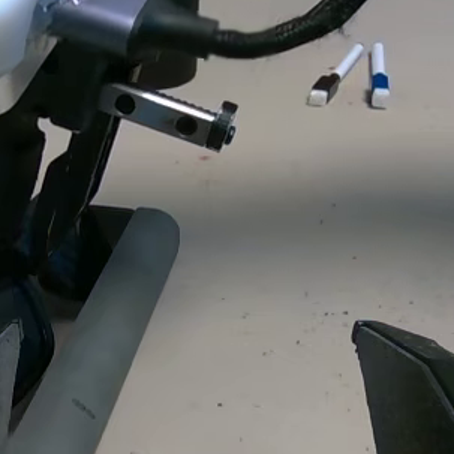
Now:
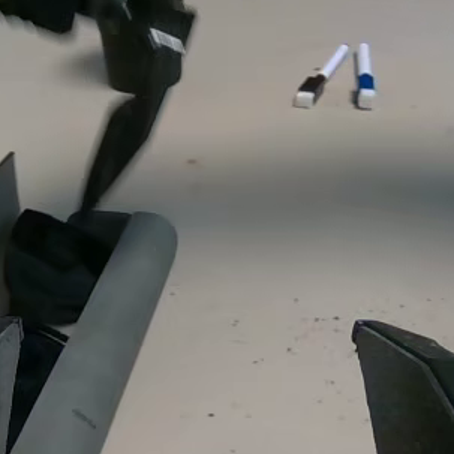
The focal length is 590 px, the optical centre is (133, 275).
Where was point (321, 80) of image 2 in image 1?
[335, 79]
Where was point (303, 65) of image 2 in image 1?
[317, 64]
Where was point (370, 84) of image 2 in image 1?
[385, 84]
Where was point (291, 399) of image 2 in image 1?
[299, 391]
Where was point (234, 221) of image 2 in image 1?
[246, 216]
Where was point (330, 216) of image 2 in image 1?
[341, 213]
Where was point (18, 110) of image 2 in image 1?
hidden
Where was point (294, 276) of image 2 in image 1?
[304, 271]
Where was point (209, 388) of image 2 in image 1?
[218, 379]
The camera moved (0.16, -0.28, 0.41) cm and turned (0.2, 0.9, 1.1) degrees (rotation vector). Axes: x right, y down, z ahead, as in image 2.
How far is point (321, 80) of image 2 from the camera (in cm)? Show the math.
In image 1: (335, 79)
Lens distortion: small
With the camera's turn undone = (335, 79) rotated by (-0.2, -0.9, -1.1) degrees = (321, 79)
Disparity in y = 79 - 80 = -1 px, too small to triangulate
Depth by eye ≈ 41.4 cm
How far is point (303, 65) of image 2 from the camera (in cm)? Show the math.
In image 1: (317, 64)
Lens distortion: small
With the camera's turn undone = (317, 64) rotated by (-0.2, -0.9, -1.1) degrees = (303, 64)
Disparity in y = 64 - 65 = -1 px, too small to triangulate
Depth by eye ≈ 46.0 cm
